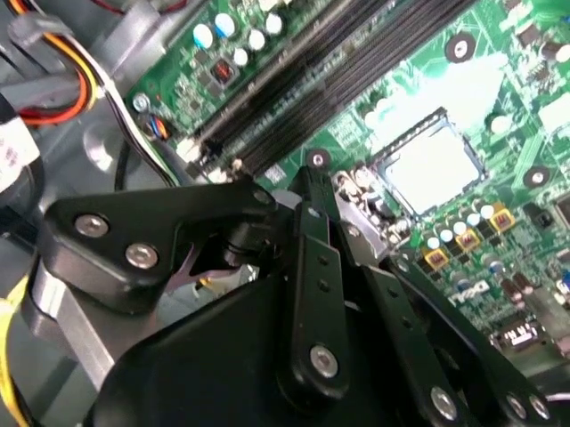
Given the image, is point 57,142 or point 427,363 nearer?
point 427,363

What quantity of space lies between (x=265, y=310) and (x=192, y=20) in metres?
0.127

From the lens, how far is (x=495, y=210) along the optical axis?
0.173 m

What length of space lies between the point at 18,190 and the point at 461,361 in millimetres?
224

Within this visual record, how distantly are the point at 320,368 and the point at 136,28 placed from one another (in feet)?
0.513

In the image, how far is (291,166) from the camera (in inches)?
6.83

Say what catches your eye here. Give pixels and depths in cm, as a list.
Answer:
- single metal-framed socket (405, 135): 16.1 cm

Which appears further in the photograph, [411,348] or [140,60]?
[140,60]

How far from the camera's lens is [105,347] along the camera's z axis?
0.212 ft

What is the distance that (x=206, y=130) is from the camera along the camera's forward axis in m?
0.152

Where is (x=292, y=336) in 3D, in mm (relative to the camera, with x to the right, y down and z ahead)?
(2, 23, 66)

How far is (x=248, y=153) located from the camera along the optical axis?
0.167 m

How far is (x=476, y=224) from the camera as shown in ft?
0.596

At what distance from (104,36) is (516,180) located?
0.205 meters

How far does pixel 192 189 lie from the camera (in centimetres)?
9.9

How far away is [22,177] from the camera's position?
0.189 meters

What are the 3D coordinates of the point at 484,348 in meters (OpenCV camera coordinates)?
(0.054, 0.037, 0.094)

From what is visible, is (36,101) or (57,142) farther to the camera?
(57,142)
